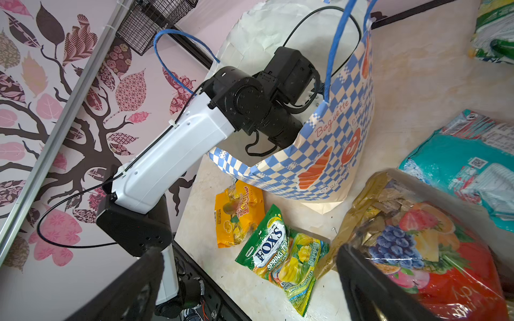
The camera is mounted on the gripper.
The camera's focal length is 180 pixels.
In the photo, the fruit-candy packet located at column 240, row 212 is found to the left of the gripper.
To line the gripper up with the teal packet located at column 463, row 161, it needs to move 29.4cm to the right.
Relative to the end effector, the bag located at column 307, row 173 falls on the right.
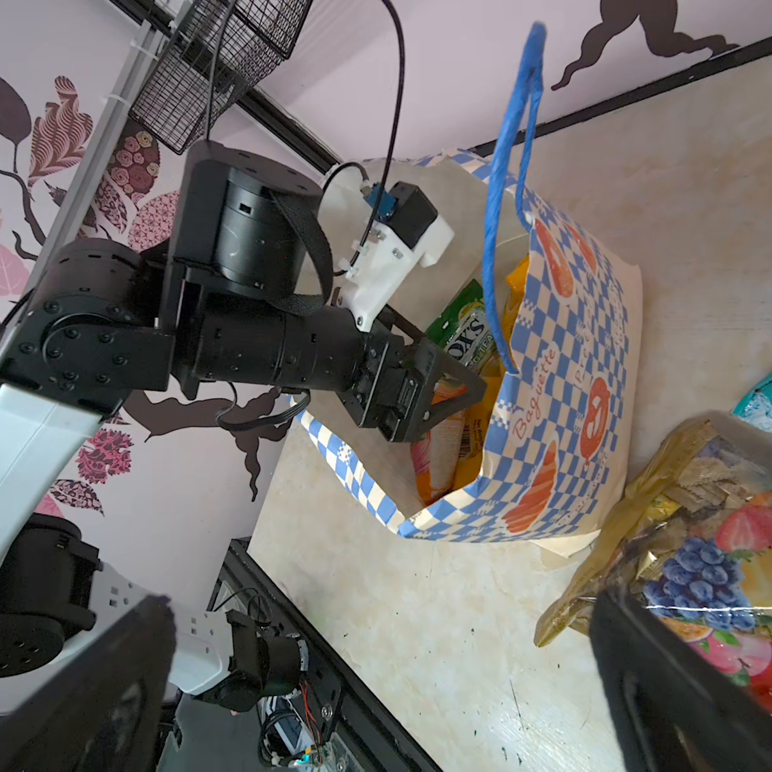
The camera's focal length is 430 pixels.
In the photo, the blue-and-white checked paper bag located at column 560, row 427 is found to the right of the gripper.
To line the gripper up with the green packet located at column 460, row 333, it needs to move 8.9cm to the right.
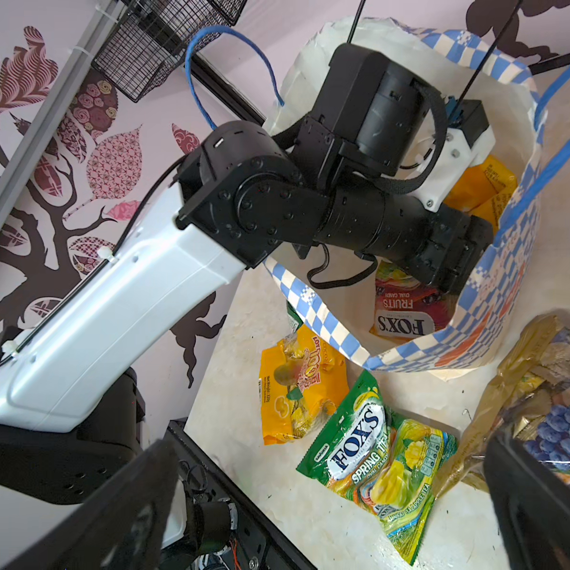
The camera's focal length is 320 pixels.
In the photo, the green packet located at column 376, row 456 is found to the right of the gripper.
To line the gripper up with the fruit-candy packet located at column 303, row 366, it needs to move 4.6cm to the left.
